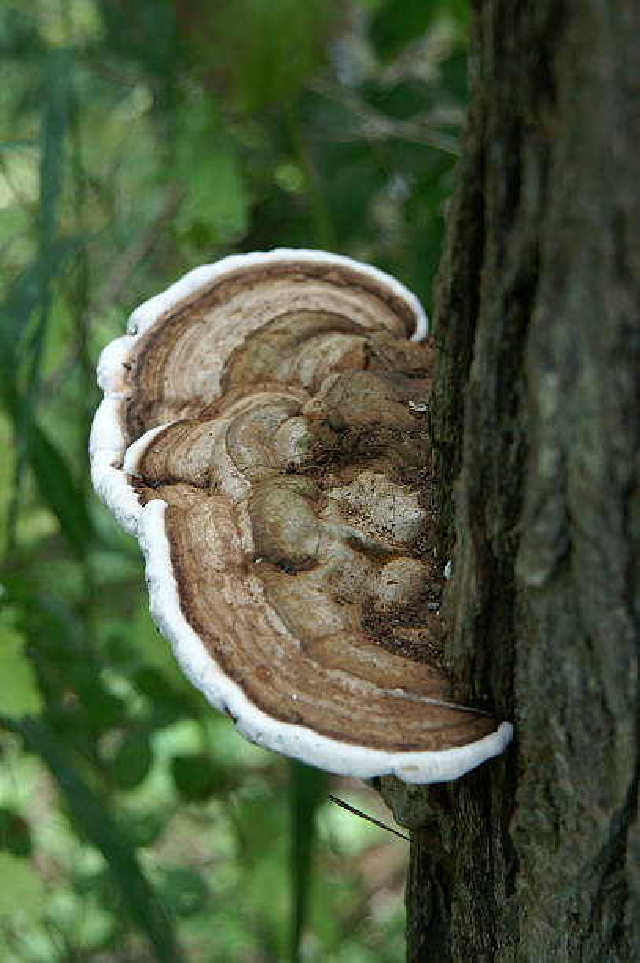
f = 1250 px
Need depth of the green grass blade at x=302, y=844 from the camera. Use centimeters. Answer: 57.0 centimeters
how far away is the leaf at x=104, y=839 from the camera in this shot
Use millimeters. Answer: 543 millimeters
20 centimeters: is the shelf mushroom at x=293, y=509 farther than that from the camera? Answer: Yes
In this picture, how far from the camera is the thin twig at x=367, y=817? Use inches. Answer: 16.4 inches
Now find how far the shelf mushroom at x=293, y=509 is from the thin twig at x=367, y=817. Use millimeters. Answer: 107 millimeters
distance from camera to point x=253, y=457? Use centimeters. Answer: 42.4 centimeters
